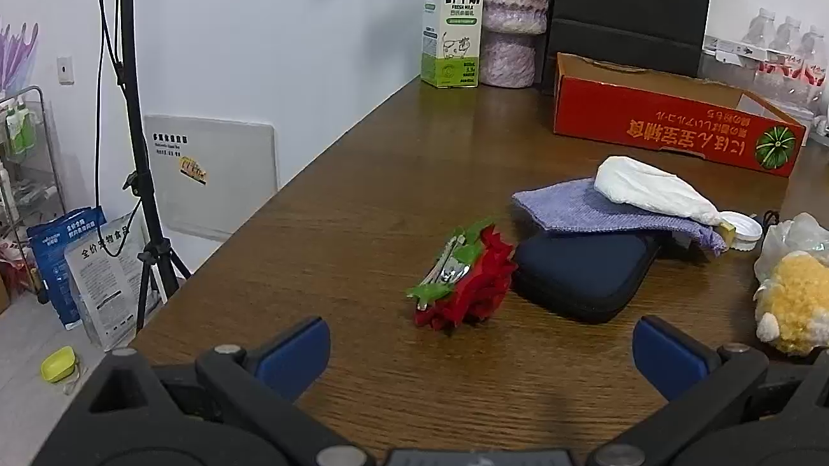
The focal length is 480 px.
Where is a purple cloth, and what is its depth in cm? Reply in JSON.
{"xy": [571, 205], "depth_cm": 31.5}
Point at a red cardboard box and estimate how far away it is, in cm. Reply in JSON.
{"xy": [603, 102], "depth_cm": 52.7}
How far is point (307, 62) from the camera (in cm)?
90.8
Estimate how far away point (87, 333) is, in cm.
97.5
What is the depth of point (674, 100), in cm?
51.1
